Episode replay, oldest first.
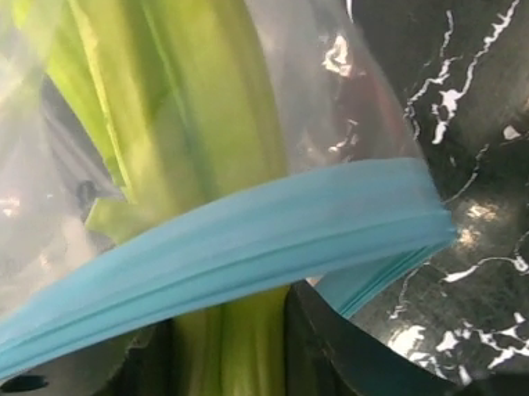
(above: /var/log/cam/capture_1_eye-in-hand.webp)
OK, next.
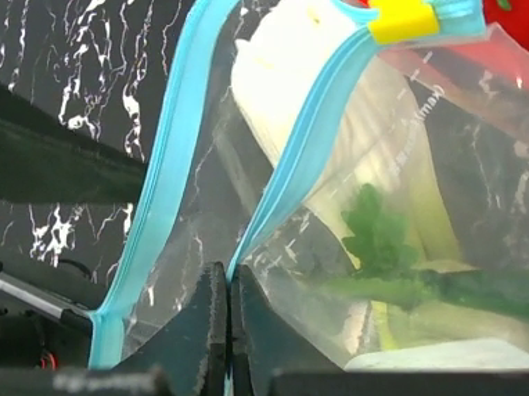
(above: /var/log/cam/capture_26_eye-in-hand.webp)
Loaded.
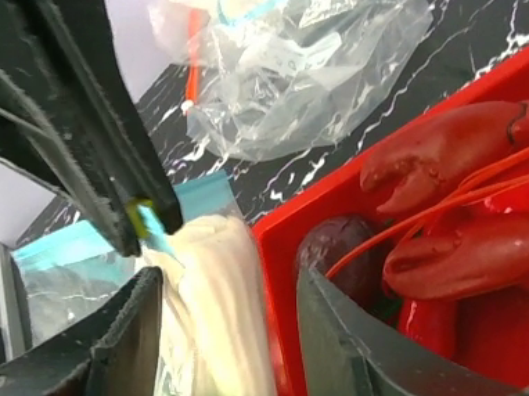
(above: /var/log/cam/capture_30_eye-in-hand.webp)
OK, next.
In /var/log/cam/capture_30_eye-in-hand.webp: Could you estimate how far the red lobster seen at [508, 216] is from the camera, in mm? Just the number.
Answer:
245
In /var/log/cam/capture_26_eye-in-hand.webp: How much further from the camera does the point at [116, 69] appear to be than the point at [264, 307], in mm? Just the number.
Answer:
424
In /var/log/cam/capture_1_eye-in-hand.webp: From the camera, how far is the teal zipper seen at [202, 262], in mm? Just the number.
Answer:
103
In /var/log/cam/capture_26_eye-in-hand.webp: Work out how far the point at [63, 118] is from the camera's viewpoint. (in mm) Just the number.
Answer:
567
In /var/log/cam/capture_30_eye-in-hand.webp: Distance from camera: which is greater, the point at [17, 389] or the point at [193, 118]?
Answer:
point at [193, 118]
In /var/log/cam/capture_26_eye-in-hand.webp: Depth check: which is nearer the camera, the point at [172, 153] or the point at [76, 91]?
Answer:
point at [172, 153]
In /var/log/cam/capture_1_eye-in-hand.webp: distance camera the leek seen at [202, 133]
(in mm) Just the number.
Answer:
120
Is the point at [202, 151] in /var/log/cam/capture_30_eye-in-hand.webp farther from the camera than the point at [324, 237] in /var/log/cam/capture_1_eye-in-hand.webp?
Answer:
Yes.
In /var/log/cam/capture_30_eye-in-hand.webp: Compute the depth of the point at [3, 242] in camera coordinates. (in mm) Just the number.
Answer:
845
